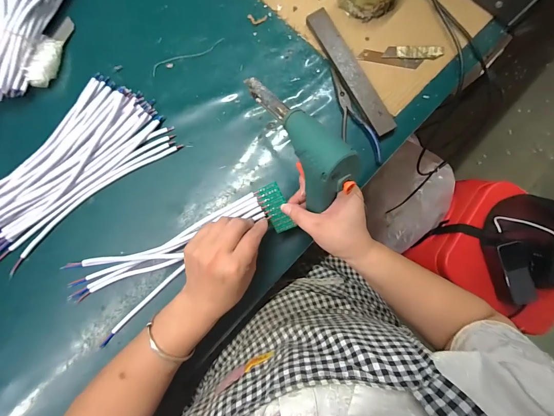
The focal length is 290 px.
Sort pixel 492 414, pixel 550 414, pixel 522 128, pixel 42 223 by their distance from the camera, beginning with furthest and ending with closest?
pixel 522 128
pixel 42 223
pixel 492 414
pixel 550 414

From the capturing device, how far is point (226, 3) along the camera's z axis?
45.8 cm

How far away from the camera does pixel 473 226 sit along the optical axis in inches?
26.49

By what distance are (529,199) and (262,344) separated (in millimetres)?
721

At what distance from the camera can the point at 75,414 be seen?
313 millimetres

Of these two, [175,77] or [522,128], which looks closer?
[175,77]

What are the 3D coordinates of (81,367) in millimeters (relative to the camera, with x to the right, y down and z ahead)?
(-281, 229, 422)

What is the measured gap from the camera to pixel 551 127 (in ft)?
3.743

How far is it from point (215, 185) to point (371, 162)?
22.9 centimetres

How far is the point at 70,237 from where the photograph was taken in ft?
1.368

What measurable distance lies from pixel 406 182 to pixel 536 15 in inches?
42.15

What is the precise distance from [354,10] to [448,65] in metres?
0.161

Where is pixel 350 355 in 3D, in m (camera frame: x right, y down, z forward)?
(0.067, 0.134, 0.266)

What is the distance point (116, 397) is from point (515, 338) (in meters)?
0.432

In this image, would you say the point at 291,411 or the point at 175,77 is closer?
the point at 291,411

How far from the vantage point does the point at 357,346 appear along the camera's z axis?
0.268m

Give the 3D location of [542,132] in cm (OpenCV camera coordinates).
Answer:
(104.2, -29.4, 114.8)

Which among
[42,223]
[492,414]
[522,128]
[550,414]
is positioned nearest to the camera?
[550,414]

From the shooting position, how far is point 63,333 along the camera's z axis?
41.6 cm

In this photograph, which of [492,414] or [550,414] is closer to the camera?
[550,414]

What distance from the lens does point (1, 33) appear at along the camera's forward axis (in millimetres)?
412

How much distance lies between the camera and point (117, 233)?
41.8cm

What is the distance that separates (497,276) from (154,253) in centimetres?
69.5
